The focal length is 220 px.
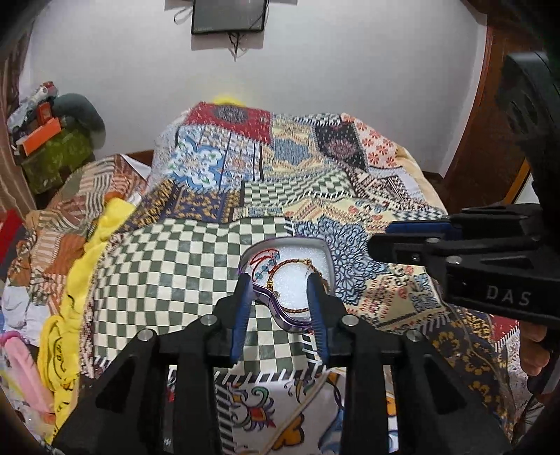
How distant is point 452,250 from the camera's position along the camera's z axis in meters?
0.075

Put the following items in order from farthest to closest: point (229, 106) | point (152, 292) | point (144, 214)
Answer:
1. point (229, 106)
2. point (144, 214)
3. point (152, 292)

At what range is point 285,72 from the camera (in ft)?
3.483

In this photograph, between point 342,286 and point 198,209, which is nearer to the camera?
point 342,286

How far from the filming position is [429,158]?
1.665 meters

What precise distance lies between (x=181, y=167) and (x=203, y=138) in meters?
0.112

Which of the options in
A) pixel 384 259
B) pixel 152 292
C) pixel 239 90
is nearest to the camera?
pixel 384 259

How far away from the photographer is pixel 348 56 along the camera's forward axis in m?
1.001

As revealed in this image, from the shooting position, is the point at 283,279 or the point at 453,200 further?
the point at 453,200

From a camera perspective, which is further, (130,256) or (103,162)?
(103,162)

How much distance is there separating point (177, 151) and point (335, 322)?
1.434 feet

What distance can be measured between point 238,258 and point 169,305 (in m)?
0.095

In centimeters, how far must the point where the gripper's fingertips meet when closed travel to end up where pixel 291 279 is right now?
8.5

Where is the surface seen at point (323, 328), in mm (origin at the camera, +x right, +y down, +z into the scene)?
(16, 39, 75)

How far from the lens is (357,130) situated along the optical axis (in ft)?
2.097

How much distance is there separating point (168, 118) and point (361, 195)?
4.302 feet

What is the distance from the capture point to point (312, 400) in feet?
0.438

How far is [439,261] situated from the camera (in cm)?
7.3

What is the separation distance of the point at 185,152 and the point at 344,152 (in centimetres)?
44.3

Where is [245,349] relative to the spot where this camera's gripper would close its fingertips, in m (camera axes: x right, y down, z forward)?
(-0.033, 0.082, 0.046)

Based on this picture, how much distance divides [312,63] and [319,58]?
0.056 meters

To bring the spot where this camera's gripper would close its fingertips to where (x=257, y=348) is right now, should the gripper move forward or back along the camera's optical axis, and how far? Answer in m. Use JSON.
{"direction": "forward", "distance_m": 0.049}

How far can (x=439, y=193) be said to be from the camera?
1.680 m

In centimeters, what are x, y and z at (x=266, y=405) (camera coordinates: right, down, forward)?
(-1.2, 15.1, 13.4)

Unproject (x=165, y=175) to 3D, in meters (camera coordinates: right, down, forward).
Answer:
(-0.211, -0.093, 0.347)

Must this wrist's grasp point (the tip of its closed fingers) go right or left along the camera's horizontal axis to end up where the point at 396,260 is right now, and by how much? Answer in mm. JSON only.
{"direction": "right", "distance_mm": 70}

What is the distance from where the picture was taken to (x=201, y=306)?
7.80 inches
